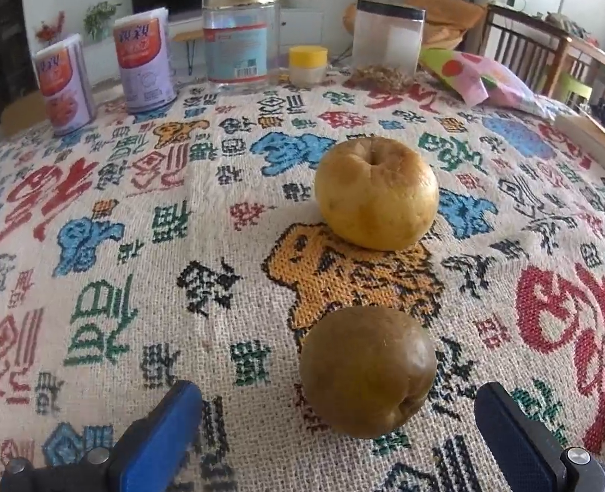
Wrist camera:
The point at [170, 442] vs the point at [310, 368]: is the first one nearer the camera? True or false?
true
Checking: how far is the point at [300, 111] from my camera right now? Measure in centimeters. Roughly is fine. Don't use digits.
thirty-three centimetres
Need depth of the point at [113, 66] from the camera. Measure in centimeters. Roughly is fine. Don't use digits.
two hundred ten centimetres
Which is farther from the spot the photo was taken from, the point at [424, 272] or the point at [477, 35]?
the point at [477, 35]
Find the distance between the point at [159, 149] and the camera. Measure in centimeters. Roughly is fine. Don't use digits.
twenty-eight centimetres
